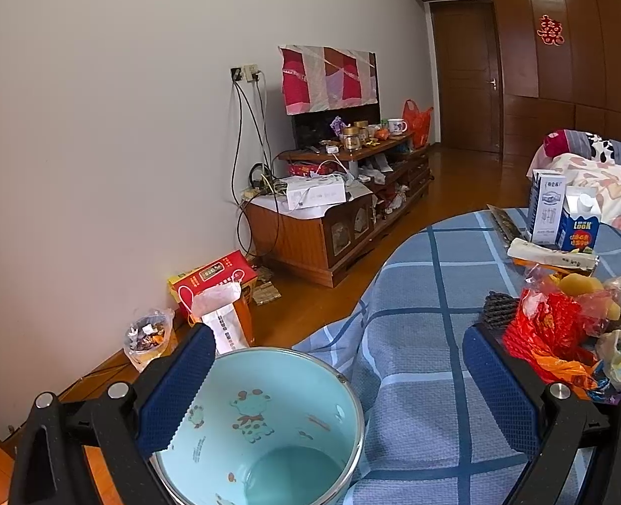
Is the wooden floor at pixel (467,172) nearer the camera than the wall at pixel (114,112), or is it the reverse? wall
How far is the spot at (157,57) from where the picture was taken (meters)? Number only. 0.99
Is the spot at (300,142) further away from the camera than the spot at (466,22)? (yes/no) No.
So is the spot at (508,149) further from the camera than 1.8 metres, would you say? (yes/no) Yes.
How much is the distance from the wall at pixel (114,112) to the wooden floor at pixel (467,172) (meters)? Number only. 3.09
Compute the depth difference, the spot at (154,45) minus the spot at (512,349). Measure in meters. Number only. 0.70
